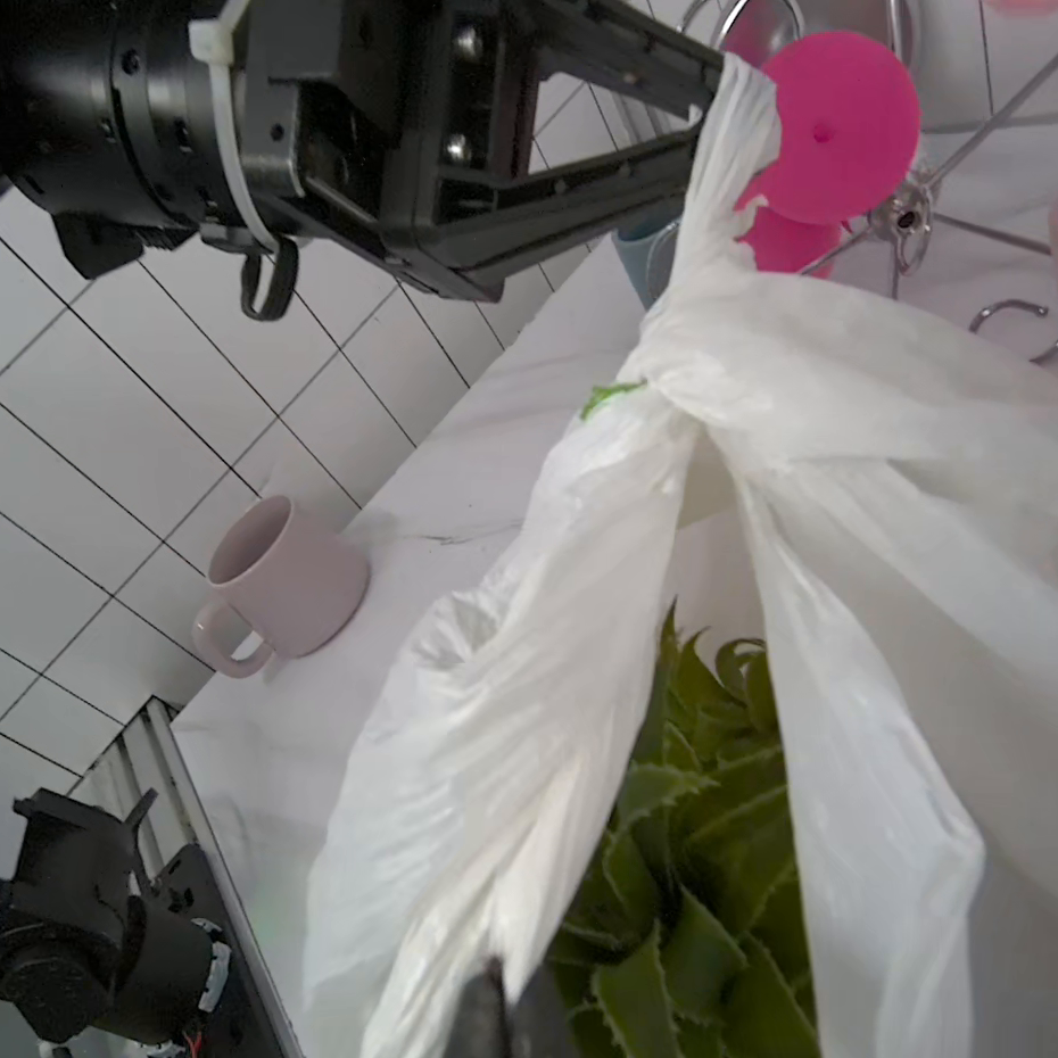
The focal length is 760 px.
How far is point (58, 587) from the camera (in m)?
0.623
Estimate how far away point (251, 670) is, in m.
0.620
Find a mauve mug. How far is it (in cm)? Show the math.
Location: (284, 585)
Endpoints: (210, 561), (343, 629)
Span in the image = sqrt((343 - 210)^2 + (629 - 561)^2) = 149 px
Real span: about 12.0 cm
Depth = focal length * real span / span in the image = 760 * 12.0 / 149 = 61.2 cm
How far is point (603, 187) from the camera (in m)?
0.179
